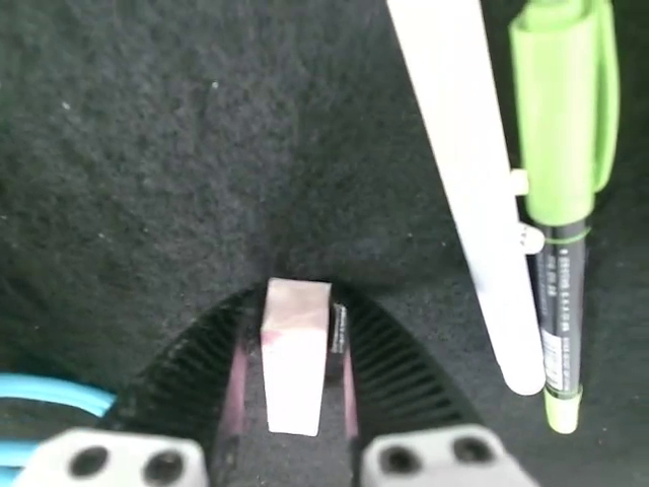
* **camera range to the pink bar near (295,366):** 12.6 cm.
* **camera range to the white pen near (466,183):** 8.7 cm.
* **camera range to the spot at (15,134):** 9.4 cm.
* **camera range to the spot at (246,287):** 12.3 cm.
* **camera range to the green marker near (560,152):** 8.1 cm.
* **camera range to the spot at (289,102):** 8.6 cm.
